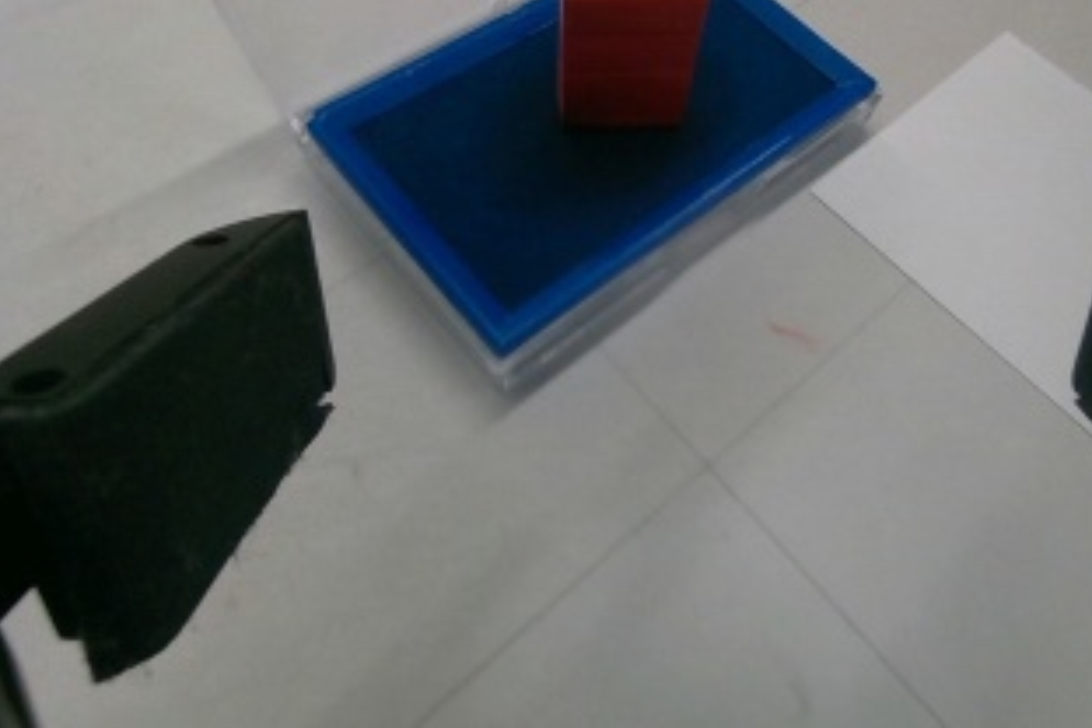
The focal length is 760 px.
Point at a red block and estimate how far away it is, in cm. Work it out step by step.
Location: (635, 43)
Opposite edges: (558, 45), (698, 45)
Apparent span = 698 - 558 = 140 px
Real span ≈ 3.3 cm
Depth = focal length * real span / apparent span = 760 * 3.3 / 140 = 17.9 cm
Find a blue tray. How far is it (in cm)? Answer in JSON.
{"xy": [435, 218], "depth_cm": 18.1}
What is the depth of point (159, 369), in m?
0.063
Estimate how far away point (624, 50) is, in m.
0.182
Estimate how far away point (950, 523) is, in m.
0.173
